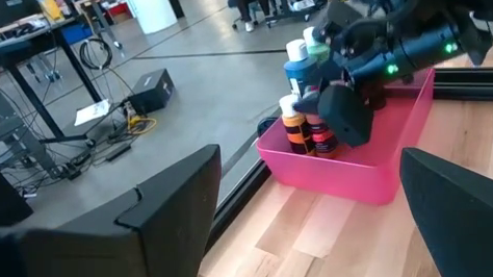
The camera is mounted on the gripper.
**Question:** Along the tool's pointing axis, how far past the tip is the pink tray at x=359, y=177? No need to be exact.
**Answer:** Approximately 23 centimeters.

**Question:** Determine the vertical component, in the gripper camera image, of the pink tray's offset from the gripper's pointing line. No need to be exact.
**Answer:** 15 centimeters down.

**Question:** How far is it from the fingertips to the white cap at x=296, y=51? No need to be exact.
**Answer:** Approximately 37 centimeters.

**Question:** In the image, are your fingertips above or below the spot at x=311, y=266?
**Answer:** Above.

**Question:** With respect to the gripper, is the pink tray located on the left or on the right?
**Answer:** Right.

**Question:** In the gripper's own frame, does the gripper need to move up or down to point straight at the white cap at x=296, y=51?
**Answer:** Down.

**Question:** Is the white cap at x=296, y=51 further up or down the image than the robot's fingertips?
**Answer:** Up.

